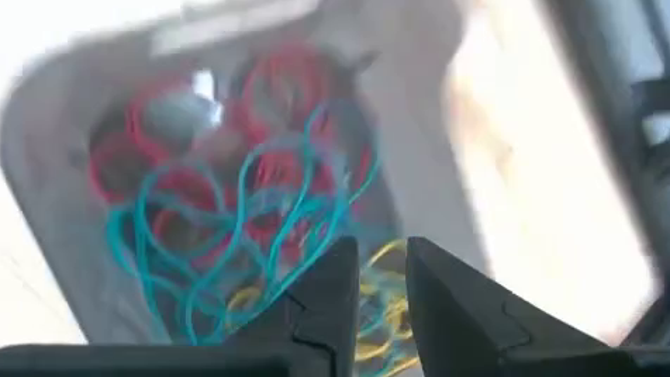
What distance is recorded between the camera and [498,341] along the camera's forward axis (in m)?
0.061

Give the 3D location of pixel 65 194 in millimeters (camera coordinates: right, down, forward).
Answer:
(-102, 2, 173)

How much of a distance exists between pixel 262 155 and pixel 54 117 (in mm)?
80

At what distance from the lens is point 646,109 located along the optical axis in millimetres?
283

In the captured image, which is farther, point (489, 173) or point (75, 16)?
point (489, 173)

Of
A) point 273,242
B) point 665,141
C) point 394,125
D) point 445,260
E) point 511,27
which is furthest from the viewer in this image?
point 665,141

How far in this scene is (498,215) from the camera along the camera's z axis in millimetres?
263

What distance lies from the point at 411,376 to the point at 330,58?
6.39 inches

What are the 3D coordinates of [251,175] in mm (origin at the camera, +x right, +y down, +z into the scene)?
(-36, -6, 198)

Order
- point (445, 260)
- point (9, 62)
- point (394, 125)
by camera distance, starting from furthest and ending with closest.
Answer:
1. point (394, 125)
2. point (9, 62)
3. point (445, 260)

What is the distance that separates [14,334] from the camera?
17.2 centimetres

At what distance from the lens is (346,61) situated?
0.702 ft

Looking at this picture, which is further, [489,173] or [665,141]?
[665,141]

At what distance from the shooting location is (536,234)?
27.7cm

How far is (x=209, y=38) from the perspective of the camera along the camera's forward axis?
18.9 cm

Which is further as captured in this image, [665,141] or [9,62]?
[665,141]

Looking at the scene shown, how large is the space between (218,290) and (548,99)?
214 mm

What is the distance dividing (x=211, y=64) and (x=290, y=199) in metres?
0.067

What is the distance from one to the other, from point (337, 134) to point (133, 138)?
8.8cm

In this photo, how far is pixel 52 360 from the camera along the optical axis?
0.036 meters

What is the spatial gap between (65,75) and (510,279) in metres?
0.248

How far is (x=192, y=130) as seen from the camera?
18.7 cm

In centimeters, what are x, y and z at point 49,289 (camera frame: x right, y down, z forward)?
(-10.8, 3.8, 17.5)
